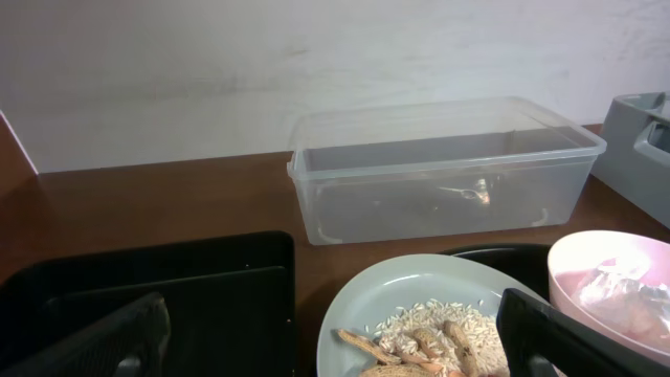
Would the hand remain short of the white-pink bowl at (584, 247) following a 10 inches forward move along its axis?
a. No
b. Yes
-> a
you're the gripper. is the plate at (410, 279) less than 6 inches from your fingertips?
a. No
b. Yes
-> a
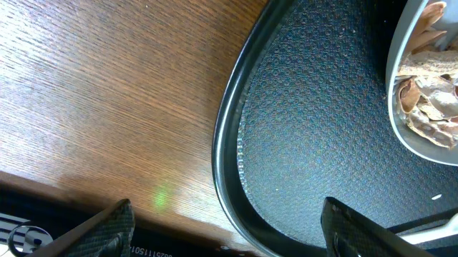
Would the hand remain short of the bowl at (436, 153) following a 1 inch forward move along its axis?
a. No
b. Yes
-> b
